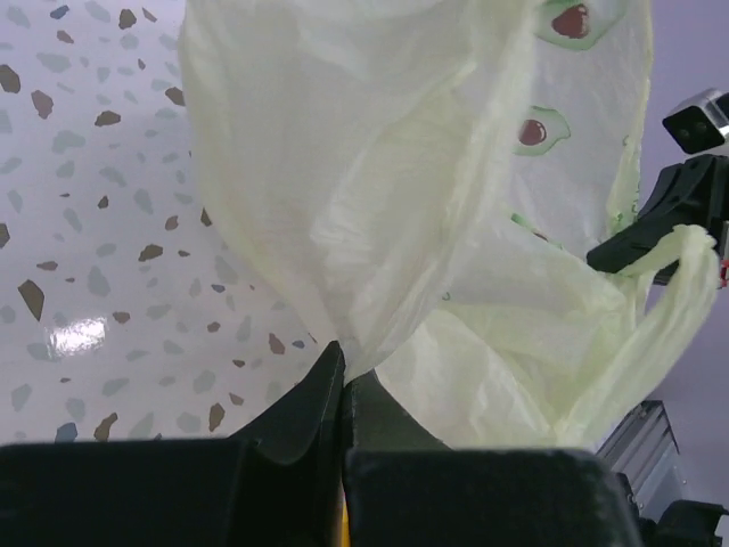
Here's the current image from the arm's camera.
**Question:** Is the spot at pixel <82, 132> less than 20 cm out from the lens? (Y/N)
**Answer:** N

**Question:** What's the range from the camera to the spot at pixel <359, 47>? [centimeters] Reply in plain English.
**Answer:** The spot at pixel <359, 47> is at a depth of 27.0 cm.

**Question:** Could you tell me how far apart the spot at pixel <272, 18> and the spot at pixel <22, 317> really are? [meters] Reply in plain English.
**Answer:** The real-world distance between the spot at pixel <272, 18> and the spot at pixel <22, 317> is approximately 0.243 m.

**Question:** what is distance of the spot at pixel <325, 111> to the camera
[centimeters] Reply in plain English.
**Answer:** The distance from the camera to the spot at pixel <325, 111> is 26.8 cm.

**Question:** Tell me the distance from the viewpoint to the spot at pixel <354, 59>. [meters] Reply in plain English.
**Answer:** The camera is separated from the spot at pixel <354, 59> by 0.269 m.

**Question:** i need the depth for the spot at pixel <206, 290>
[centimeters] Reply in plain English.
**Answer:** The depth of the spot at pixel <206, 290> is 35.3 cm.

